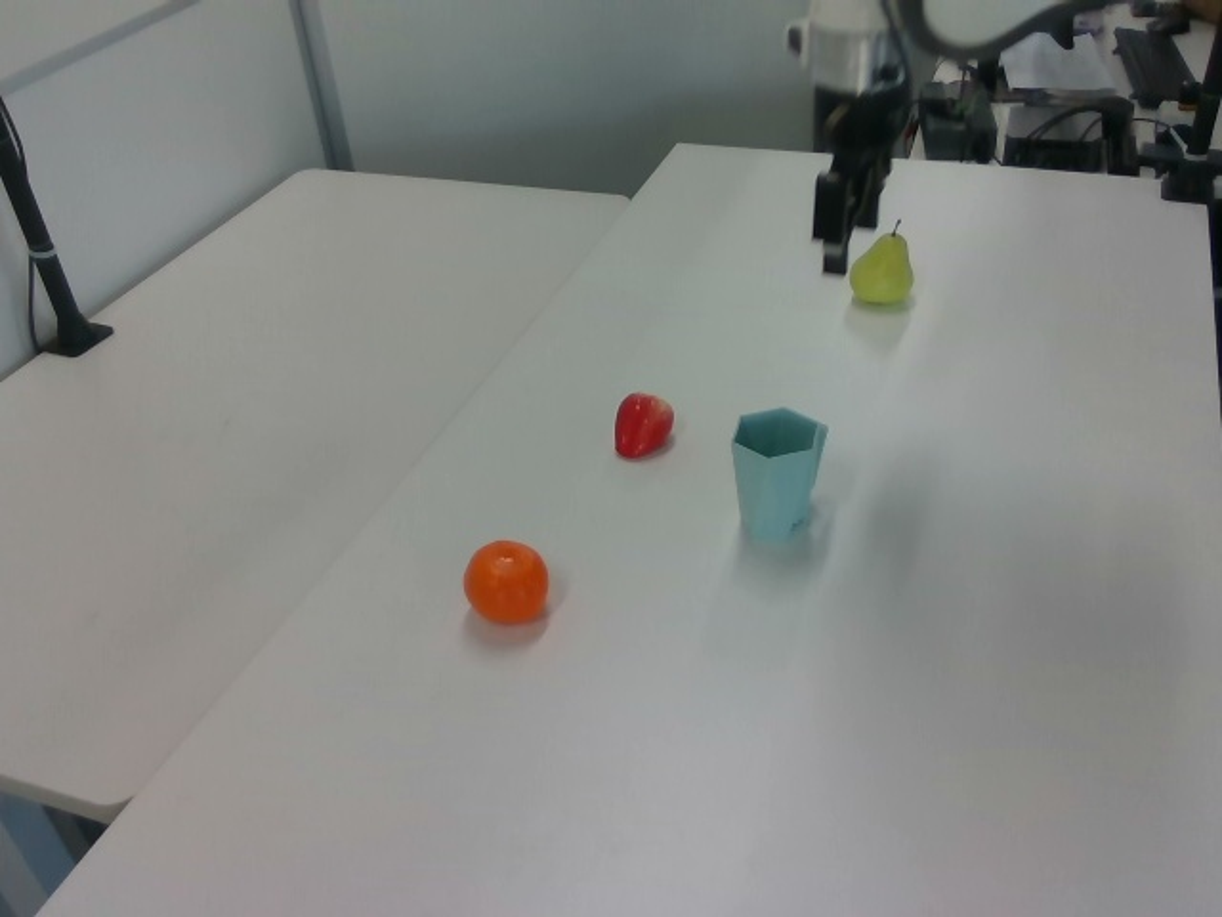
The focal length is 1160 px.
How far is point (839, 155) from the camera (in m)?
0.987
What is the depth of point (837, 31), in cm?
91.9
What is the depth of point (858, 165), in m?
0.995
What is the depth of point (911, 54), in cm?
94.0
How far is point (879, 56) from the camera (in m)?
0.922
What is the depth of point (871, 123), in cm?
96.4
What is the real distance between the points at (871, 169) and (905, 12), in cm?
19.0
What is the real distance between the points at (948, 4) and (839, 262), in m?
0.272
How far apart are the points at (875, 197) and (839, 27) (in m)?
0.205
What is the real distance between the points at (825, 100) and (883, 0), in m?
0.094
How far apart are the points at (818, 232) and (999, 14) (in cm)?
24.9
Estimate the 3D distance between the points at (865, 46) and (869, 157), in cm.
12.3
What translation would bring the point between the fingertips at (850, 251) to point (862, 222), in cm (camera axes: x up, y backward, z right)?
3.2, -2.6, 1.6
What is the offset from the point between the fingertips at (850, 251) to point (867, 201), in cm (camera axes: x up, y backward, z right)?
4.8, -1.0, 1.8
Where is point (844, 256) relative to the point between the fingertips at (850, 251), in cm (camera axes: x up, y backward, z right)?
-1.4, 5.1, -1.6
